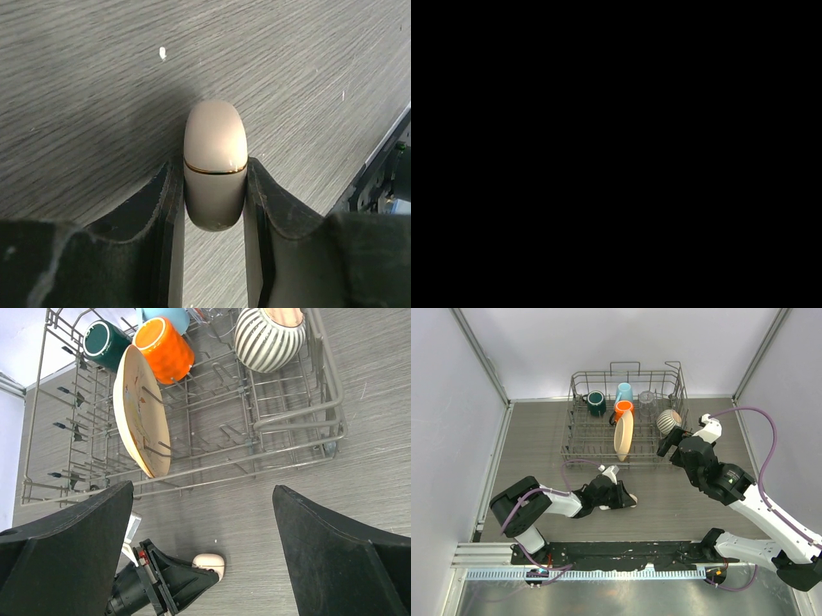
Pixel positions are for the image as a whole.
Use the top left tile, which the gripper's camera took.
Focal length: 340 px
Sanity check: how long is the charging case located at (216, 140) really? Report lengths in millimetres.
It's 49 mm long.

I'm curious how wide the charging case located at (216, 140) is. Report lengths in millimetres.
Looks like 22 mm.

